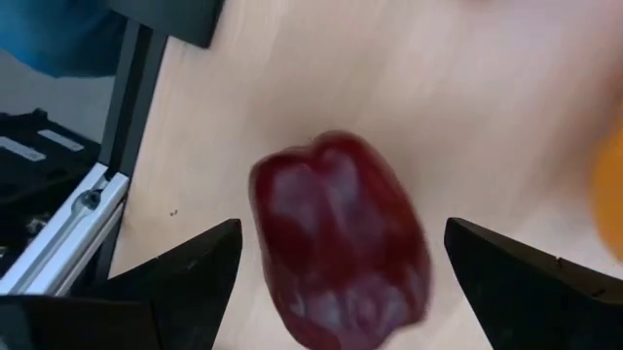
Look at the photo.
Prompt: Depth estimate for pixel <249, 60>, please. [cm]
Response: 13.9 cm

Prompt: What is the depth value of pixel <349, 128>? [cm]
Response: 14.3 cm

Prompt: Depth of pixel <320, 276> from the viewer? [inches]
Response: 4.0 in

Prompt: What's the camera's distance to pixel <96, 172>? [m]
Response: 0.165 m

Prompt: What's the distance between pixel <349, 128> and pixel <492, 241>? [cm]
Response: 7.8 cm

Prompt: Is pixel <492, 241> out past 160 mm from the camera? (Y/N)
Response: N

